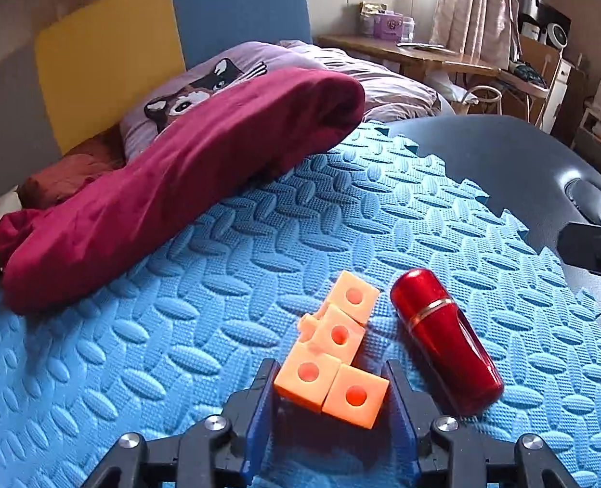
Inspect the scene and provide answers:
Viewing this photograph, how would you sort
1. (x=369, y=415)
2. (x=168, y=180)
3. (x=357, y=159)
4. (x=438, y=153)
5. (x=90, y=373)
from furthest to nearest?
(x=438, y=153), (x=357, y=159), (x=168, y=180), (x=90, y=373), (x=369, y=415)

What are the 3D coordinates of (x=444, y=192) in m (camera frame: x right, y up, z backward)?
(0.115, 0.045, -0.219)

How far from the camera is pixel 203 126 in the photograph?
0.655 feet

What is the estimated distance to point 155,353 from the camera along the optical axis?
0.135m

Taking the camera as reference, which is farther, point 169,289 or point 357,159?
point 357,159

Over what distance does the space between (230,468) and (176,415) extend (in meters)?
0.073

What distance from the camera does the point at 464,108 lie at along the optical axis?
0.863m

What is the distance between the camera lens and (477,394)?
0.092 meters

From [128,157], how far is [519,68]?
1745 millimetres

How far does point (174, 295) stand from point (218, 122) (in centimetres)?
12.7

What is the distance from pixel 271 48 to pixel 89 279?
0.559m

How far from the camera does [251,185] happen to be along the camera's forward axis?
0.763ft

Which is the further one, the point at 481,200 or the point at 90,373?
the point at 481,200

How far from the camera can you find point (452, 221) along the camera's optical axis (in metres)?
0.196

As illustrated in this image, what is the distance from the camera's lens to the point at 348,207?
0.207m

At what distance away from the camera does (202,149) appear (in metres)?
0.181

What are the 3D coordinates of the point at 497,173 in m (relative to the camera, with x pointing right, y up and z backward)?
(0.206, 0.084, -0.259)

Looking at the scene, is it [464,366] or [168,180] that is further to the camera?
[168,180]

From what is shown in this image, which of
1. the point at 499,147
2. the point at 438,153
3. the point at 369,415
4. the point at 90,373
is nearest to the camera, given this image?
the point at 369,415

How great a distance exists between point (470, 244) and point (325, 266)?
101mm

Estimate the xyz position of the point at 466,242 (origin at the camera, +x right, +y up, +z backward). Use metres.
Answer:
(0.112, 0.004, -0.179)

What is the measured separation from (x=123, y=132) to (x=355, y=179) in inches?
23.77

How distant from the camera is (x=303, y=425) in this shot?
0.357 ft
